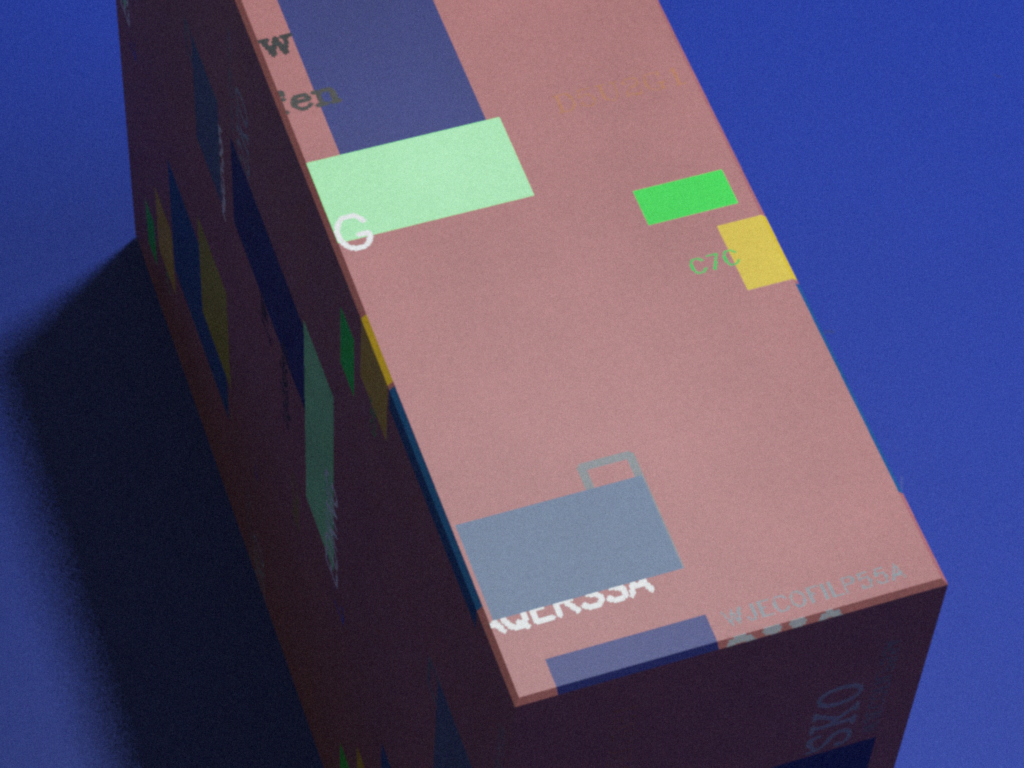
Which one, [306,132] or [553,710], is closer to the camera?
[553,710]

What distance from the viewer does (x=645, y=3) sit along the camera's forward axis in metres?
0.489

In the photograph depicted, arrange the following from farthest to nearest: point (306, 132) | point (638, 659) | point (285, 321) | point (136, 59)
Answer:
point (136, 59)
point (285, 321)
point (306, 132)
point (638, 659)

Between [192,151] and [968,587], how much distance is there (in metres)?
0.181

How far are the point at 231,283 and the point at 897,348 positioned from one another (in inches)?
6.55

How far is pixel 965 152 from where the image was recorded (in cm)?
69.6

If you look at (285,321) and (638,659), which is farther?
(285,321)

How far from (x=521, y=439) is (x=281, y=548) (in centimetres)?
15.0

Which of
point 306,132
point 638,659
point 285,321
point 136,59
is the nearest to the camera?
point 638,659

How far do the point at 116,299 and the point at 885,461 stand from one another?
26.0 cm

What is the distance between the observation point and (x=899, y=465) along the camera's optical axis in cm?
64.7

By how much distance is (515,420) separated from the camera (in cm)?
44.3

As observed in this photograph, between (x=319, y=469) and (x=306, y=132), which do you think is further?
(x=319, y=469)

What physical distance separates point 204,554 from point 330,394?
0.468ft

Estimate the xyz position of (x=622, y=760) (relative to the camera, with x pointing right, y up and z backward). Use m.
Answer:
(0.015, -0.052, -0.440)

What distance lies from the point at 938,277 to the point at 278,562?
168mm

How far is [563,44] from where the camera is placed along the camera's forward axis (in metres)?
0.484

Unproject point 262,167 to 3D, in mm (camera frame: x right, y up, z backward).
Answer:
(-39, 34, -500)

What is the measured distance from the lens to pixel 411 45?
0.482 metres

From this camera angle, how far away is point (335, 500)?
51.2 centimetres

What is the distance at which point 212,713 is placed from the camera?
607mm

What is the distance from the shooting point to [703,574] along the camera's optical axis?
0.429 metres

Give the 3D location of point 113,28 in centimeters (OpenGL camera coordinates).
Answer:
(-8.8, 7.9, -70.6)
